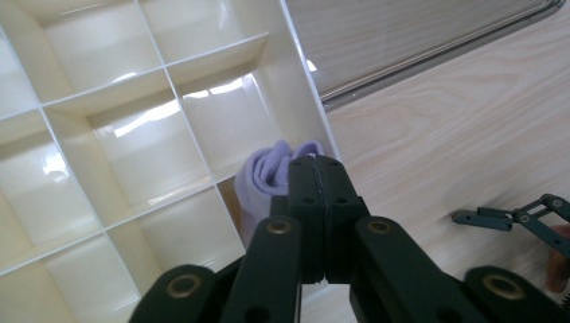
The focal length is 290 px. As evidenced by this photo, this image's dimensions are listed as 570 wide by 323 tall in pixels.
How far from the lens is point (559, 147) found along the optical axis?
287 mm

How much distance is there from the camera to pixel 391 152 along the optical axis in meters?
0.237

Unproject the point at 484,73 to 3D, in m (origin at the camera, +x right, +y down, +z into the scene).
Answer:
(0.179, -0.078, 0.258)

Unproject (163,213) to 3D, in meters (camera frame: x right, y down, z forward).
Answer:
(-0.080, 0.035, 0.192)

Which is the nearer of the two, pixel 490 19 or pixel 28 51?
pixel 28 51

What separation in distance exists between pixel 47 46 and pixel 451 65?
29.1 cm

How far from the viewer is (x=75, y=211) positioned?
0.179 metres

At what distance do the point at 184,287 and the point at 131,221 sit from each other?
0.146m

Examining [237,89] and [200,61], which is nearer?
[200,61]

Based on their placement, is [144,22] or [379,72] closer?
[144,22]

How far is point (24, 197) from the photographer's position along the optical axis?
0.171 metres

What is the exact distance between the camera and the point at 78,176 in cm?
13.9

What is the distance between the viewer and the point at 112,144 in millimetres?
182

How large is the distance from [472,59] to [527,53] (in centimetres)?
6.5

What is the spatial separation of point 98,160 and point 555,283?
399 mm

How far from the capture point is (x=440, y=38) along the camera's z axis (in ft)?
0.797

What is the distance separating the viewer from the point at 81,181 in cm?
14.0
